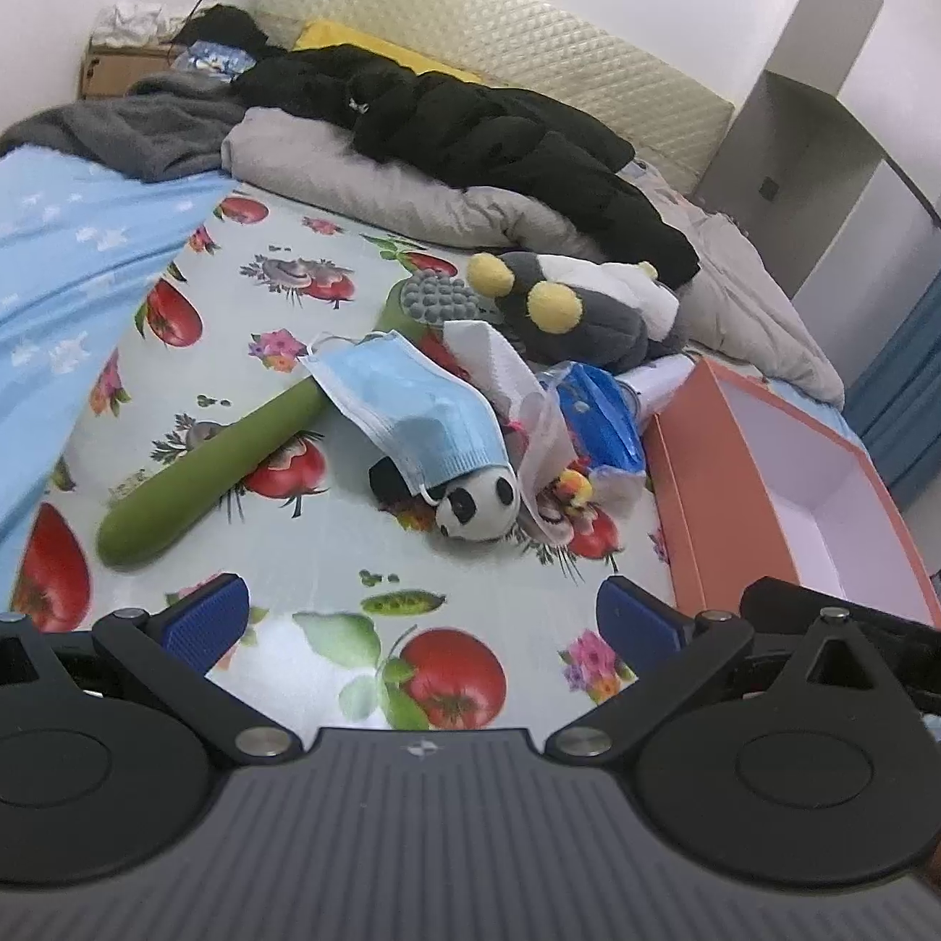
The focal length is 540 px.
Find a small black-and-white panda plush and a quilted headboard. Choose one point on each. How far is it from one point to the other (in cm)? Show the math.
Small black-and-white panda plush: pixel (480, 504), depth: about 35.3 cm
Quilted headboard: pixel (533, 43), depth: about 150.2 cm
Gap in the image plane: about 154.7 cm
Depth gap = 150.2 - 35.3 = 114.9 cm
Distance = sqrt(gap in the image plane^2 + depth gap^2) = sqrt(154.7^2 + 114.9^2) = 192.7 cm
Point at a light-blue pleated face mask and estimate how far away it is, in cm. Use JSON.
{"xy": [432, 423], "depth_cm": 35.6}
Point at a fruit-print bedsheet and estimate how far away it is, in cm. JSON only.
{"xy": [380, 622], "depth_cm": 31.8}
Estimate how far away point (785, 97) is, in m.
1.482
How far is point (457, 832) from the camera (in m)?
0.044
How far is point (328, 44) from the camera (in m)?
1.385
